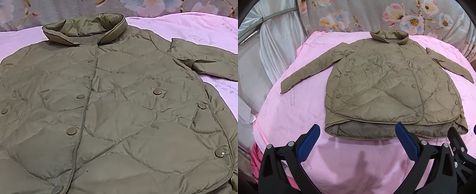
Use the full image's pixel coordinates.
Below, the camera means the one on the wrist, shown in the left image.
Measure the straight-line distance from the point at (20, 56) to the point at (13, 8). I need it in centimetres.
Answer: 30.7 cm
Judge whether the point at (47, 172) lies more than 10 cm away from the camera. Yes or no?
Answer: yes
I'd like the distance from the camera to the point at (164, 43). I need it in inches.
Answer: 18.4 in
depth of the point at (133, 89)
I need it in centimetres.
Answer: 28.9 cm
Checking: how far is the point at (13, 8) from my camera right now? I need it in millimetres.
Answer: 665 mm
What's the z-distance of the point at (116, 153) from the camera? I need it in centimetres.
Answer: 20.0 cm
